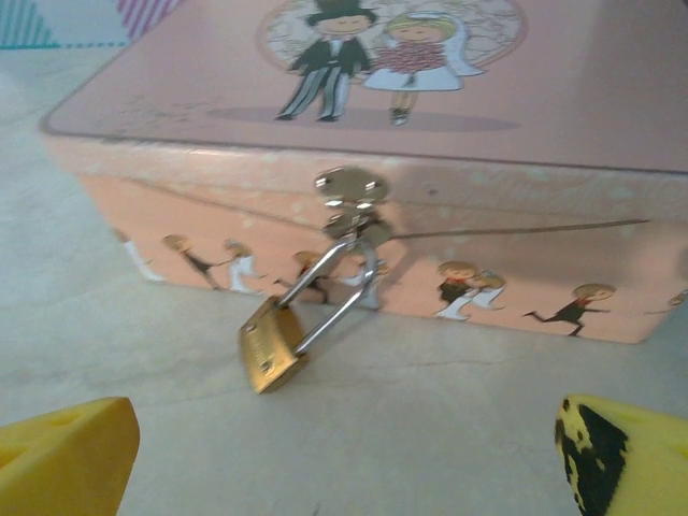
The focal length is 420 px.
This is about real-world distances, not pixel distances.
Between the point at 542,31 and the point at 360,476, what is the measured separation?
0.19m

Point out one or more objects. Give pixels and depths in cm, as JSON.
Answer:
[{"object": "hasp", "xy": [349, 194], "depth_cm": 13.6}, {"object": "padlock", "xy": [271, 344], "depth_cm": 16.0}, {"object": "pink tin", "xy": [516, 118], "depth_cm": 13.2}]

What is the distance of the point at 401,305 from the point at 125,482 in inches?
4.75

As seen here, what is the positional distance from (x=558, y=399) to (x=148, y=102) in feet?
0.63

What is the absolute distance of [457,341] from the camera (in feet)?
0.58

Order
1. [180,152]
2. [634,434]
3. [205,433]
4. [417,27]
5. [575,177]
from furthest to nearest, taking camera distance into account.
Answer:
[417,27], [205,433], [180,152], [575,177], [634,434]

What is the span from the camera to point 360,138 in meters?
0.13

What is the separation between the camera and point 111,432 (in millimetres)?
85

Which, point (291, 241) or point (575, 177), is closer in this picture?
point (575, 177)

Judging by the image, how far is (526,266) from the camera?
5.77 inches

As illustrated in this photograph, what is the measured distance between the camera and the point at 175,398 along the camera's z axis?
6.76 inches

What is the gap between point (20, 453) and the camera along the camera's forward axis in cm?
7.0

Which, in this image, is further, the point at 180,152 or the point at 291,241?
the point at 291,241

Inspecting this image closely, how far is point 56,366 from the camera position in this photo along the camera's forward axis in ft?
0.61

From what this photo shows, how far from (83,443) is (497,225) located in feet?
0.40

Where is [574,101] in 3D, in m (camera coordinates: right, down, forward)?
(0.076, -0.051, 0.135)

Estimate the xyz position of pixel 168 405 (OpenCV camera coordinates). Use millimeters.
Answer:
(-69, 59, 170)

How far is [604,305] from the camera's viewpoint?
0.15 meters
